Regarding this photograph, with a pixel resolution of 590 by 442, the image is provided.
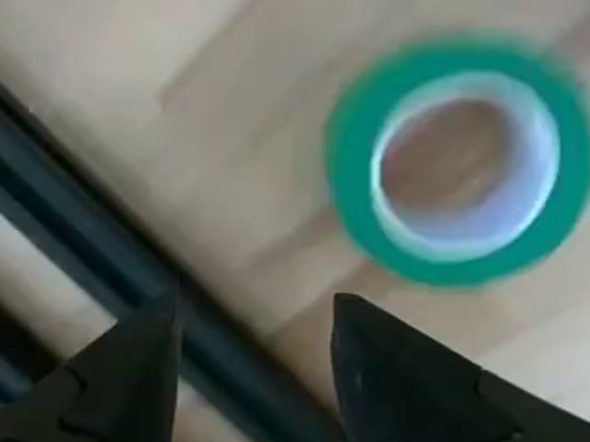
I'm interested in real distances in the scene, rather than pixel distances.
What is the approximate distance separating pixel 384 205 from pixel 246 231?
1.59 inches

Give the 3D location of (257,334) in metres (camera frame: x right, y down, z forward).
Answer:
(-0.012, 0.035, 0.188)

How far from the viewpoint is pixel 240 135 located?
0.169m

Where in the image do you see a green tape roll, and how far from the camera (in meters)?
(460, 162), 0.176 meters

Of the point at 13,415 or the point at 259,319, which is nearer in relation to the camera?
the point at 13,415

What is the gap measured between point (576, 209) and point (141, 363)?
127mm

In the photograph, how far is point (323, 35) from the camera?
0.163 m

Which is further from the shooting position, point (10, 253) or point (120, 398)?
point (10, 253)

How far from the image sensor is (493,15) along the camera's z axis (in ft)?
0.539

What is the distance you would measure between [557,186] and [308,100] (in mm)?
66

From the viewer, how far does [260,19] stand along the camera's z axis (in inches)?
6.31

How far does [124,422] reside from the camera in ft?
0.204

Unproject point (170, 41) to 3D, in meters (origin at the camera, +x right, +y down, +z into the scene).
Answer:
(-0.034, -0.049, 0.160)

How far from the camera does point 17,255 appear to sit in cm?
17.4

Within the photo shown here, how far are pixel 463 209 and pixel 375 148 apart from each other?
0.039 m

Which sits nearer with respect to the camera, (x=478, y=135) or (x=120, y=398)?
(x=120, y=398)

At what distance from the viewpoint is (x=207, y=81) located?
0.164 meters

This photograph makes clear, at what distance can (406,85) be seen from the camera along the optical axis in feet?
0.510
